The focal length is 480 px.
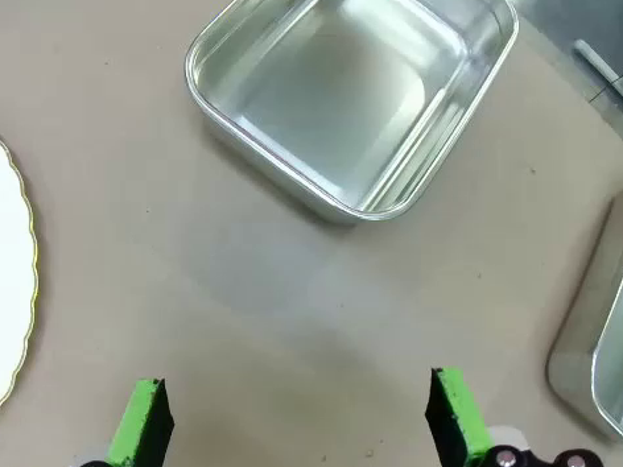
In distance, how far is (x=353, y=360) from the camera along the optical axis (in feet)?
0.826

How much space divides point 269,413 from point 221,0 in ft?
0.815

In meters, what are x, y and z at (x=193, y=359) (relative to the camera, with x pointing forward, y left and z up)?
(0.236, 0.061, -0.065)

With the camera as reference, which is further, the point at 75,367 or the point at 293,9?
the point at 293,9

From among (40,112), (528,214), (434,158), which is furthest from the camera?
(528,214)

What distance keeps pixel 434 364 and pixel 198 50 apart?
20.9cm

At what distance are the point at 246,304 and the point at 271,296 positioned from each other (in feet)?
0.046

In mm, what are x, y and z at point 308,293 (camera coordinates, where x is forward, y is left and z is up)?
(254, 2, -32)

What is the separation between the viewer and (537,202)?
0.966 feet

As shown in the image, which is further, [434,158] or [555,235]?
[555,235]

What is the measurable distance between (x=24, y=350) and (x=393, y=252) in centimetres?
20.7

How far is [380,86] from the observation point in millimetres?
277

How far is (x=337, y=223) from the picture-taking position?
26.0 centimetres

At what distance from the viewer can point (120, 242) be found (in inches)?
9.41

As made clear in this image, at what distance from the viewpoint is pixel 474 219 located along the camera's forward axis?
0.282 metres

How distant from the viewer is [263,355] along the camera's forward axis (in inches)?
9.58

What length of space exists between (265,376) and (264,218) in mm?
84

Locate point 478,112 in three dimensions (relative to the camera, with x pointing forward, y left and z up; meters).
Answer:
(0.297, -0.111, 0.080)

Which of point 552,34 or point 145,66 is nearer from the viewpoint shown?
point 145,66

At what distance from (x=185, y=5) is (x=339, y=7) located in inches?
3.81

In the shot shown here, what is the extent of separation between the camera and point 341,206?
221 mm

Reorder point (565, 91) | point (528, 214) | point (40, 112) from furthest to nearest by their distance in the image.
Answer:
point (565, 91) → point (528, 214) → point (40, 112)

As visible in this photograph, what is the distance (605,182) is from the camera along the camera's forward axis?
31.0 cm
